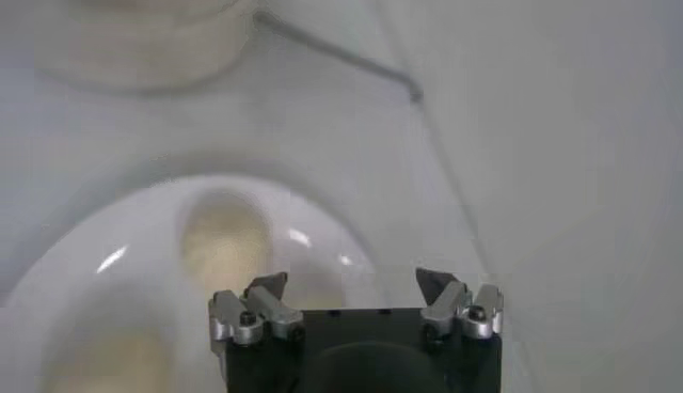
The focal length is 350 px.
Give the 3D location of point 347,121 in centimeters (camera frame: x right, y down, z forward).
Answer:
(0.4, -10.9, 47.0)

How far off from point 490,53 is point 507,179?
0.149 meters

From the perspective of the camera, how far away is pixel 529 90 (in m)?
0.370

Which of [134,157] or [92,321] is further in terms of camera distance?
[134,157]

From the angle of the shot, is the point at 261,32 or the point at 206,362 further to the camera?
the point at 261,32

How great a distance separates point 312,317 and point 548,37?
350 mm

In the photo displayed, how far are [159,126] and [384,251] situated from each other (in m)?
0.285

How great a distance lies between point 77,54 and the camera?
33.9 centimetres

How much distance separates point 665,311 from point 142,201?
45.9cm

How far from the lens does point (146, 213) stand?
12.49 inches

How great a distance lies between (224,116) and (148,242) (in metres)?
0.170

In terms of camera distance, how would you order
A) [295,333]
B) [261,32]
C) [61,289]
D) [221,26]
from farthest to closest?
1. [261,32]
2. [221,26]
3. [61,289]
4. [295,333]

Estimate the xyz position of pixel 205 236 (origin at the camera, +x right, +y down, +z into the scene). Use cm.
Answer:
(-13.3, 3.2, 33.7)

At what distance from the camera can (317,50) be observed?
50.9cm

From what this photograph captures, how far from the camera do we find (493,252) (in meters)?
0.449

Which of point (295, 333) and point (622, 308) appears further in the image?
point (622, 308)

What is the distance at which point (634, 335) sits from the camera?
313mm

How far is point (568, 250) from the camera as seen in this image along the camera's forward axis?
0.357 metres

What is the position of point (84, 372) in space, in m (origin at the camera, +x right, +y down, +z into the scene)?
(-0.199, 0.130, 0.268)

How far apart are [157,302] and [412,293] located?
0.257m

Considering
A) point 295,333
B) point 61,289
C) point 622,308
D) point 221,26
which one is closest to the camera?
point 295,333

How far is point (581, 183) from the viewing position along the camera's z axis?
1.094 feet

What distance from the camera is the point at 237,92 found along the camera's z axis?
0.431 meters
